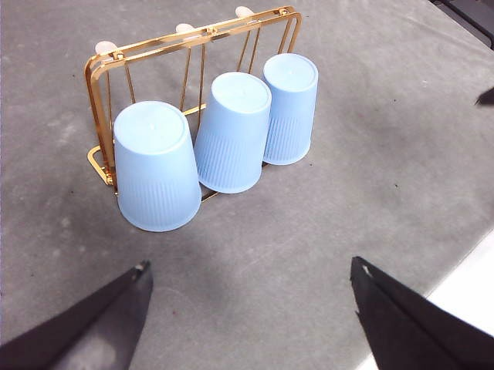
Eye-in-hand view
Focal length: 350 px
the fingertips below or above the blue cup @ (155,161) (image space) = below
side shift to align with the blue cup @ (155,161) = 7.8 centimeters left
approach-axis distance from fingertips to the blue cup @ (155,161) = 16.1 centimeters
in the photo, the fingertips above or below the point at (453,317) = above
